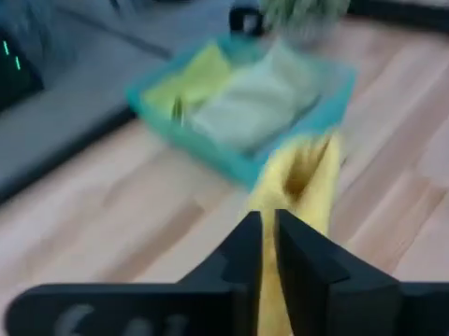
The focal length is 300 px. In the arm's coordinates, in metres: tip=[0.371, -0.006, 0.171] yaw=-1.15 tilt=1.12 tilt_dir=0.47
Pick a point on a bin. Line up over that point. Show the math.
Bin: at (217, 154)
Where the gripper would land: below the image
Gap right in the image: about -0.047 m
Gap up in the image: about 0.177 m
Image right, in the arm's axes = (cos(yaw), sin(yaw)) = (cos(-1.15), sin(-1.15)) = (0.408, -0.913)
Image up, in the arm's axes = (-sin(yaw), cos(yaw)) = (0.913, 0.408)
Move = gap right * image right + gap up * image up = -0.047 * (0.408, -0.913) + 0.177 * (0.913, 0.408) = (0.142, 0.115) m
New position = tip + move = (0.371, -0.006) + (0.142, 0.115) = (0.513, 0.109) m
Distance to move = sqrt(0.142^2 + 0.115^2) = 0.183 m
Lined up before moving (within 0.02 m)? 0.183 >= 0.02, so no
